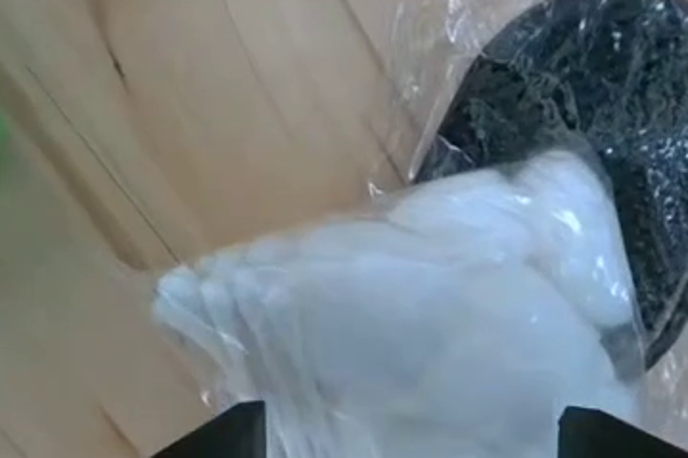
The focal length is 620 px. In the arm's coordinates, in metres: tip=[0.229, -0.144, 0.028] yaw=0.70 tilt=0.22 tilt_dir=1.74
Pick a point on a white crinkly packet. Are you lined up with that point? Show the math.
White crinkly packet: pixel (409, 386)
Where the gripper would land: (405, 413)
Gap right in the image ≈ 0.000 m
Gap up in the image ≈ 0.005 m
Image right, in the arm's axes = (cos(yaw), sin(yaw)) = (cos(0.70), sin(0.70)) = (0.765, 0.644)
Image up, in the arm's axes = (-sin(yaw), cos(yaw)) = (-0.644, 0.765)
Move = gap right · image right + gap up · image up = 0.000 · (0.765, 0.644) + 0.005 · (-0.644, 0.765) = (-0.003, 0.004) m
New position = tip + move = (0.229, -0.144) + (-0.003, 0.004) = (0.226, -0.140) m
Length of the move = √((-0.003)² + 0.004²) = 0.005 m
Lined up (within 0.02 m)? 0.005 < 0.02, so yes
